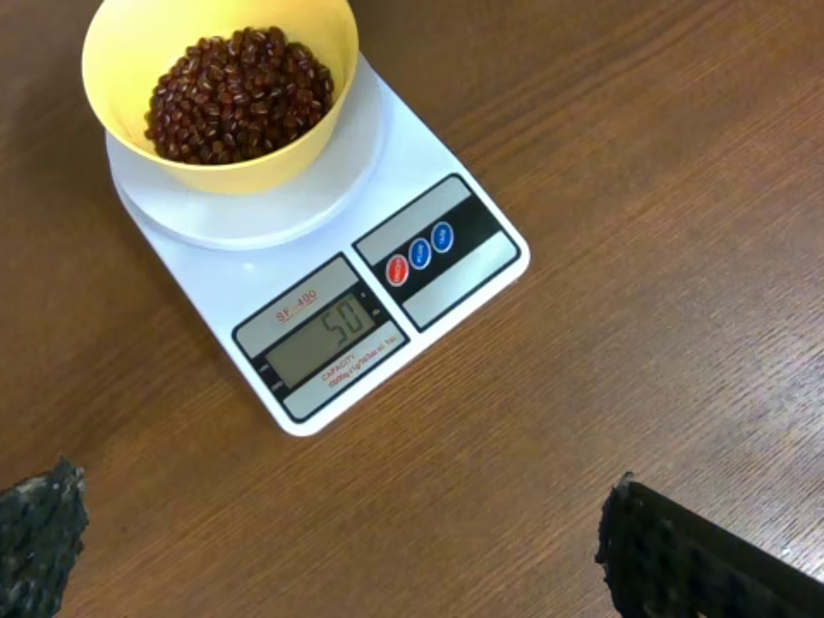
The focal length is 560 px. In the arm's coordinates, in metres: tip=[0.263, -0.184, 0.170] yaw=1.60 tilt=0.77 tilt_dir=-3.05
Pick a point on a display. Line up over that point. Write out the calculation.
Display: at (340, 325)
Going straight down, the gripper lands at: (367, 498)
Offset right in the image ≈ -0.013 m
Offset up in the image ≈ 0.079 m
Image right, in the arm's axes = (cos(yaw), sin(yaw)) = (cos(1.60), sin(1.60)) = (-0.029, 1.000)
Image up, in the arm's axes = (-sin(yaw), cos(yaw)) = (-1.000, -0.029)
Move = offset right * image right + offset up * image up = -0.013 * (-0.029, 1.000) + 0.079 * (-1.000, -0.029) = (-0.079, -0.015) m
New position = tip + move = (0.263, -0.184) + (-0.079, -0.015) = (0.184, -0.199) m
Length of the move = sqrt((-0.079)^2 + (-0.015)^2) = 0.080 m
Lined up before the move (within 0.02 m)? 0.080 >= 0.02, so no
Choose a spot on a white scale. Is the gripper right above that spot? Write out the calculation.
White scale: at (333, 268)
Going straight down, the gripper lands at: (367, 498)
Offset right in the image ≈ -0.017 m
Offset up in the image ≈ 0.108 m
Image right, in the arm's axes = (cos(yaw), sin(yaw)) = (cos(1.60), sin(1.60)) = (-0.029, 1.000)
Image up, in the arm's axes = (-sin(yaw), cos(yaw)) = (-1.000, -0.029)
Move = offset right * image right + offset up * image up = -0.017 * (-0.029, 1.000) + 0.108 * (-1.000, -0.029) = (-0.108, -0.020) m
New position = tip + move = (0.263, -0.184) + (-0.108, -0.020) = (0.155, -0.204) m
Length of the move = sqrt((-0.108)^2 + (-0.020)^2) = 0.110 m
Lined up (within 0.02 m)? 0.110 >= 0.02, so no
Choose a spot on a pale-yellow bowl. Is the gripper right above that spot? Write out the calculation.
Pale-yellow bowl: at (141, 33)
Going straight down, the gripper lands at: (367, 498)
Offset right in the image ≈ -0.108 m
Offset up in the image ≈ 0.210 m
Image right, in the arm's axes = (cos(yaw), sin(yaw)) = (cos(1.60), sin(1.60)) = (-0.029, 1.000)
Image up, in the arm's axes = (-sin(yaw), cos(yaw)) = (-1.000, -0.029)
Move = offset right * image right + offset up * image up = -0.108 * (-0.029, 1.000) + 0.210 * (-1.000, -0.029) = (-0.207, -0.114) m
New position = tip + move = (0.263, -0.184) + (-0.207, -0.114) = (0.056, -0.298) m
Length of the move = sqrt((-0.207)^2 + (-0.114)^2) = 0.236 m
Lined up (within 0.02 m)? 0.236 >= 0.02, so no
